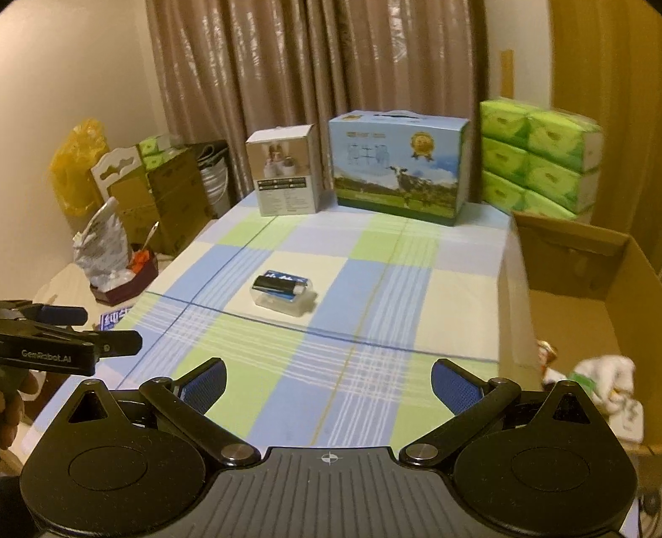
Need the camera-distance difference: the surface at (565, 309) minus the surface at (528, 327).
around 15.2 cm

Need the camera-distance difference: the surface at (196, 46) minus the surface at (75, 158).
around 27.9 cm

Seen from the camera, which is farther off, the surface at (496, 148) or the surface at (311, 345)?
the surface at (496, 148)

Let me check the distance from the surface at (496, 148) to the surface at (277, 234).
around 50.1 cm

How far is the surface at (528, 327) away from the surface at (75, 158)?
around 169.0 cm

